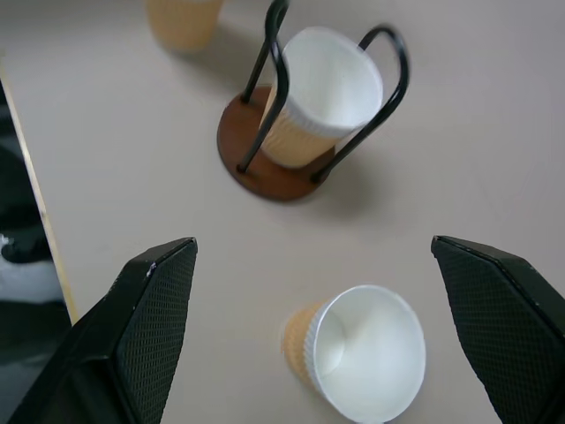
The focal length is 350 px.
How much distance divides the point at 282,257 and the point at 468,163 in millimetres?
251

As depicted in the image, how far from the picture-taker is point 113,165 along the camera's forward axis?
0.847ft

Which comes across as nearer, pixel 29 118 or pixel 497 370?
pixel 497 370

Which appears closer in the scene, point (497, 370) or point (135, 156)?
point (497, 370)

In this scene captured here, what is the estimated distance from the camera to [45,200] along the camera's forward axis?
237 millimetres

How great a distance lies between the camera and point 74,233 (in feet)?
0.780

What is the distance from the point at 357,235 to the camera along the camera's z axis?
31.3cm

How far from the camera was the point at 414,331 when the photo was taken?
0.692 ft

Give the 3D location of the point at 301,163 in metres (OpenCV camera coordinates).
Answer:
(0.019, -0.039, 0.283)

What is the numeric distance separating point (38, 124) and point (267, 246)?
0.625ft

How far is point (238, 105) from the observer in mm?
302

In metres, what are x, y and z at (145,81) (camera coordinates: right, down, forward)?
(-0.109, -0.107, 0.286)

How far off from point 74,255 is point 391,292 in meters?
0.210

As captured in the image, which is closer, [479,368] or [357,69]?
[479,368]

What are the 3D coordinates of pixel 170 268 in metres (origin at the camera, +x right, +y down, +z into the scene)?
(-0.025, 0.013, 0.080)

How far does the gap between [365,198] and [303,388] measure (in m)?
0.171

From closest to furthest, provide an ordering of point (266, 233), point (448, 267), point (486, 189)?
point (448, 267) < point (266, 233) < point (486, 189)

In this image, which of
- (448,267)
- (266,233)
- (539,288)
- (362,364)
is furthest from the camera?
(266,233)

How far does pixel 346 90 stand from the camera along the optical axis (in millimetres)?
250

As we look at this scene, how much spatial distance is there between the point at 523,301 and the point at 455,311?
1.05 inches

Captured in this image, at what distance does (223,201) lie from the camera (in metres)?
0.280

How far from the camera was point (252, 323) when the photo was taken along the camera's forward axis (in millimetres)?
260

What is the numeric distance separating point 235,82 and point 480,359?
0.954ft
